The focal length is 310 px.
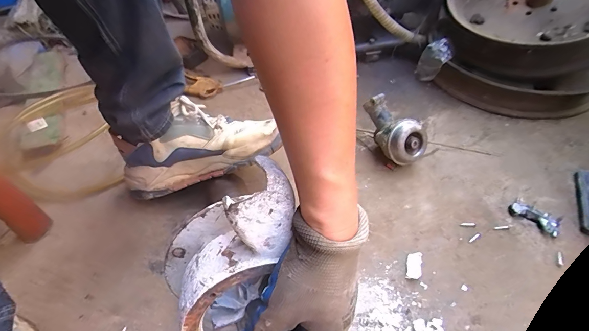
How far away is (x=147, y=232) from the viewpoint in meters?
0.487

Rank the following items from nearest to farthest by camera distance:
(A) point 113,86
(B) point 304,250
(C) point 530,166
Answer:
(B) point 304,250 → (A) point 113,86 → (C) point 530,166

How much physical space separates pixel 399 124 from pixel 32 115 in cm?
73.0

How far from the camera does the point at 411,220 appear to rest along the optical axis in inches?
18.51

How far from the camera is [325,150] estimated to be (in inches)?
8.67

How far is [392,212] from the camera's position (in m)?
0.482

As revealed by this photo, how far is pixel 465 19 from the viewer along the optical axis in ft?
2.144

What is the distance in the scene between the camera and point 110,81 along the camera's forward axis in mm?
375

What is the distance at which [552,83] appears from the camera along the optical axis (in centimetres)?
56.0

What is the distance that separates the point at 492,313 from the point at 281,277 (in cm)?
30.5

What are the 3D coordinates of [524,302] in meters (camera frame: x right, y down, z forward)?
(0.287, 0.170, 0.385)

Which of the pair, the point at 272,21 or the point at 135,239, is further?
the point at 135,239

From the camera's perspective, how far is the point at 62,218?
0.503 meters

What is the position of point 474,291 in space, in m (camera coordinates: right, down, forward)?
(0.231, 0.163, 0.398)

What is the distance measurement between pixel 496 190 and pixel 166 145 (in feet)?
1.698

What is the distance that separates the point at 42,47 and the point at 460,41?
1.050 metres

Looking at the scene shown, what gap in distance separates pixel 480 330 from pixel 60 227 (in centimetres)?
61.6

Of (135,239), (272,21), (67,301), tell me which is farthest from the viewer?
(135,239)

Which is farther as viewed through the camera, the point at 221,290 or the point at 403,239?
the point at 403,239

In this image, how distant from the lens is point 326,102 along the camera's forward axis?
0.692 ft

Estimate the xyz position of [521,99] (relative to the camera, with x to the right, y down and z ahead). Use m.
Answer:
(0.422, -0.123, 0.576)

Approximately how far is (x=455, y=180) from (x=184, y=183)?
0.442 metres
